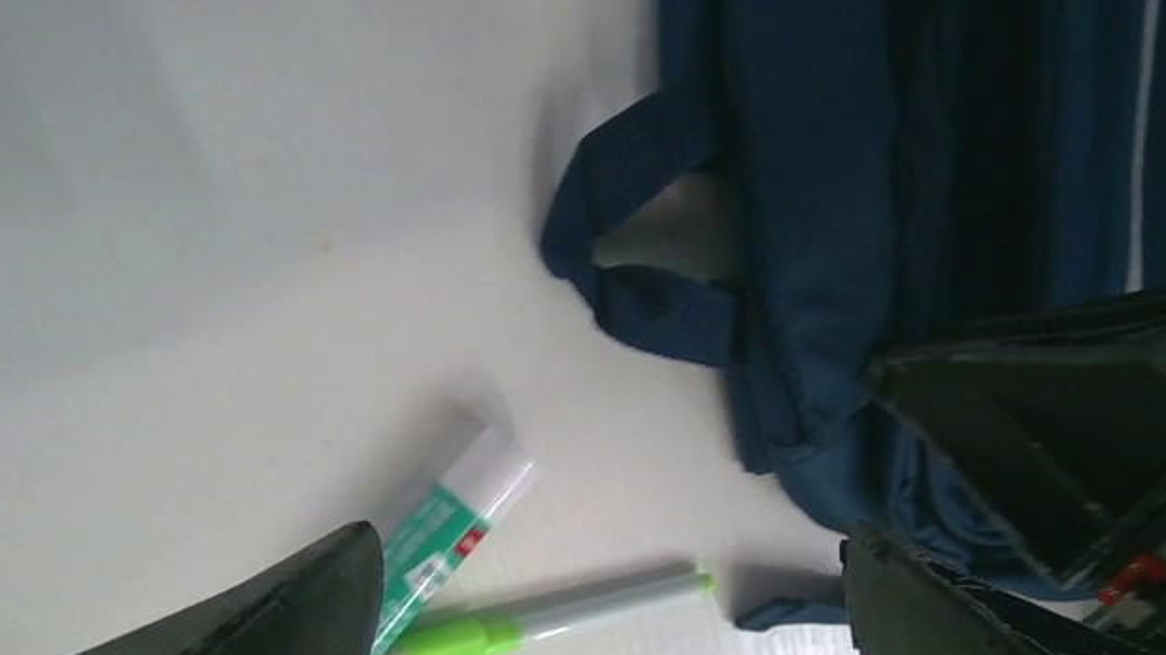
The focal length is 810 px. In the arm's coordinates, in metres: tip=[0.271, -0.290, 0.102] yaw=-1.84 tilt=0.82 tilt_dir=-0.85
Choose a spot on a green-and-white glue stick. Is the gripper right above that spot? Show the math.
Green-and-white glue stick: pixel (483, 482)
Going straight down, the gripper lands at: (445, 443)
Error right in the image: about 0.005 m
Error up in the image: about -0.008 m
Image right, in the arm's axes = (cos(yaw), sin(yaw)) = (cos(-1.84), sin(-1.84)) = (-0.266, -0.964)
Image up, in the arm's axes = (-sin(yaw), cos(yaw)) = (0.964, -0.266)
Move = error right * image right + error up * image up = 0.005 * (-0.266, -0.964) + (-0.008) * (0.964, -0.266) = (-0.009, -0.003) m
Goal = tip + move = (0.271, -0.290) + (-0.009, -0.003) = (0.262, -0.293) m
Distance to move = sqrt((-0.009)^2 + (-0.003)^2) = 0.009 m
Lined up (within 0.02 m)? 0.009 < 0.02, so yes
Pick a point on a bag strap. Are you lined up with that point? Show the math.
Bag strap: pixel (666, 312)
Going straight down, the gripper lands at: (445, 443)
Error right in the image: about 0.058 m
Error up in the image: about 0.036 m
Image right, in the arm's axes = (cos(yaw), sin(yaw)) = (cos(-1.84), sin(-1.84)) = (-0.266, -0.964)
Image up, in the arm's axes = (-sin(yaw), cos(yaw)) = (0.964, -0.266)
Move = error right * image right + error up * image up = 0.058 * (-0.266, -0.964) + 0.036 * (0.964, -0.266) = (0.019, -0.065) m
Goal = tip + move = (0.271, -0.290) + (0.019, -0.065) = (0.290, -0.355) m
Distance to move = sqrt(0.019^2 + (-0.065)^2) = 0.068 m
Lined up (within 0.02 m)? 0.068 >= 0.02, so no
